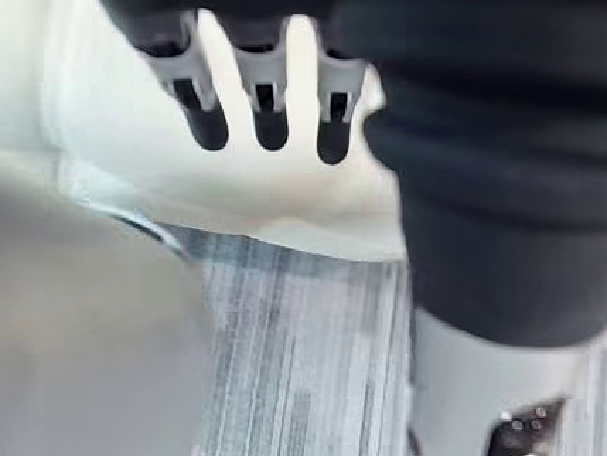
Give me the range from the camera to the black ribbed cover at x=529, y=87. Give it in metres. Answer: 0.041
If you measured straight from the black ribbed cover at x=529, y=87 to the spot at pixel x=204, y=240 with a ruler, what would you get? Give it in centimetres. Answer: 56.6
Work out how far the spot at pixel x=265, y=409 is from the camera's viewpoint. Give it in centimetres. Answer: 58.6
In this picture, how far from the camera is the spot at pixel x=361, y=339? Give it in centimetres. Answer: 65.1
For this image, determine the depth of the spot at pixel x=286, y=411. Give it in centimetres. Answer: 59.7
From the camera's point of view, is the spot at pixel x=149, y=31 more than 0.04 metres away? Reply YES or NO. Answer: YES
